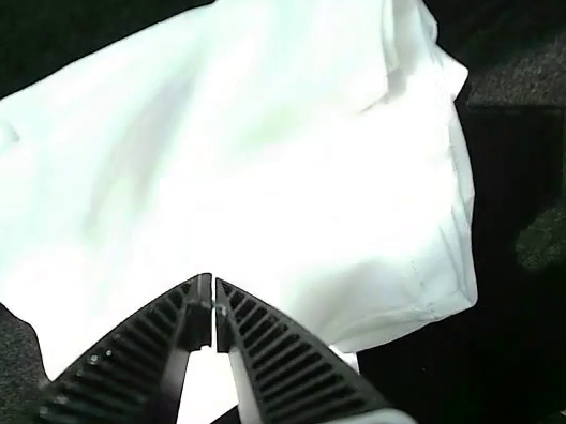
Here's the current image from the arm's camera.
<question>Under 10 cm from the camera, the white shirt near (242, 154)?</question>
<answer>Nope.</answer>
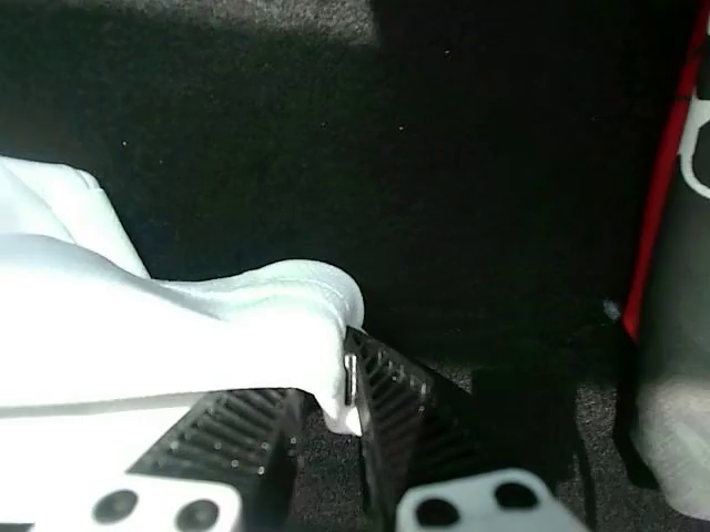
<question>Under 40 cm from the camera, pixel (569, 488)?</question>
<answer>Yep.</answer>
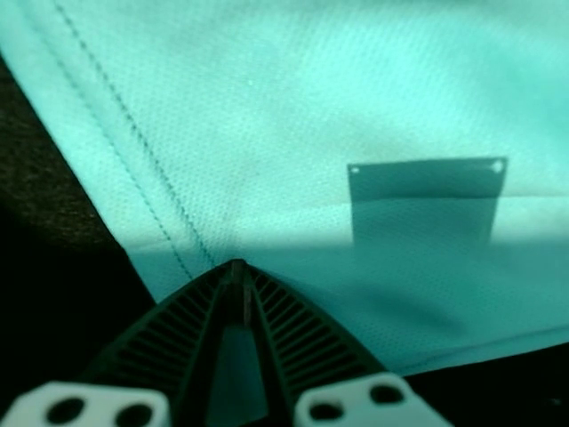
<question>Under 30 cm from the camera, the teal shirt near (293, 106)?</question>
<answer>Yep.</answer>
